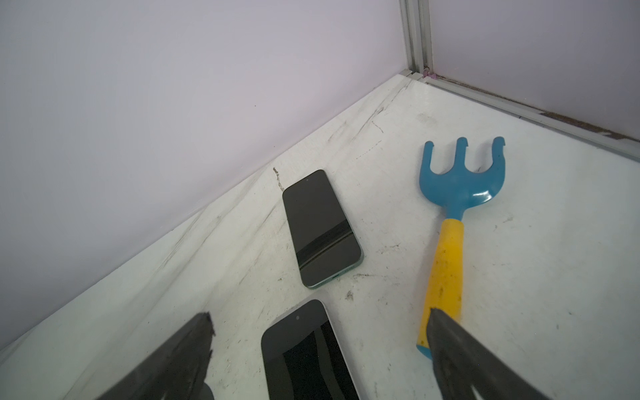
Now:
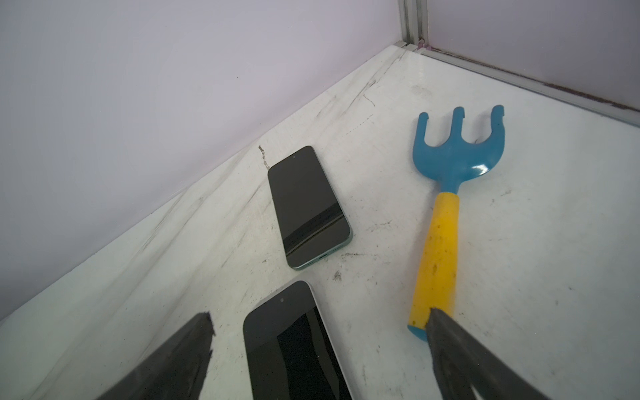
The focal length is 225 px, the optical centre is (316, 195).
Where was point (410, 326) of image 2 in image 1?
[419, 346]
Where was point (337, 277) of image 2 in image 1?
[349, 297]
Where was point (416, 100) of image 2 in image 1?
[422, 128]
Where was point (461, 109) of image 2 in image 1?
[464, 139]
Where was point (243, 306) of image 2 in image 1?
[260, 322]
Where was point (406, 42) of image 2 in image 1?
[412, 70]
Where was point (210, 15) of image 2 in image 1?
[233, 53]
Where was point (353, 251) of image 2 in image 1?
[364, 272]
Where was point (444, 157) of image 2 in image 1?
[449, 185]
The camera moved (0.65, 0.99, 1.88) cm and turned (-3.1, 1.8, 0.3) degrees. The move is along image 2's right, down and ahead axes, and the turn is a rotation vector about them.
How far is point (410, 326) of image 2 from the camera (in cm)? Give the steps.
In image 1: (419, 346)
Lens distortion: small, but non-square pixels can throw off triangulation
Depth by eye ≈ 14.5 cm
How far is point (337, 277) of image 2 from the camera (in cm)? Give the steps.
In image 1: (349, 297)
Lens distortion: small, but non-square pixels can throw off triangulation
Depth by eye ≈ 20.2 cm
